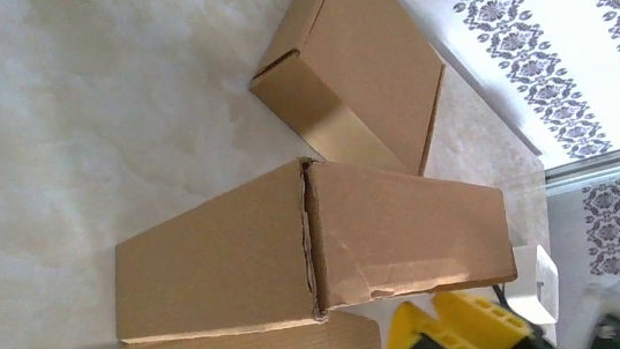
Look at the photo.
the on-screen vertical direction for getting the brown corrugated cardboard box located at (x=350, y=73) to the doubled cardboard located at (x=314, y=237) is down
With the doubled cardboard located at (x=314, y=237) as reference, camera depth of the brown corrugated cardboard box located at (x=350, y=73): farther.
